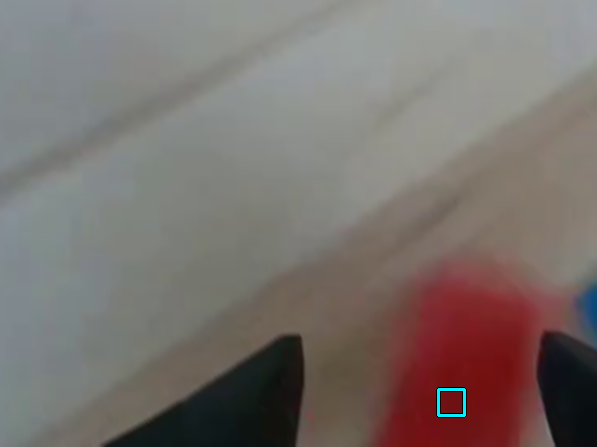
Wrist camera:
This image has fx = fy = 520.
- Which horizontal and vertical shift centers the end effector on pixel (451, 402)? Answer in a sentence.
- In the plane normal to the approach direction, the tool must move to align with pixel (451, 402) by 0.008 metres to the right and 0.017 metres down.
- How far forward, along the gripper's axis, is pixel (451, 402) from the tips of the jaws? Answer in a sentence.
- Pixel (451, 402) lies ahead of the gripper tips, along the gripper axis, by 0.009 metres.
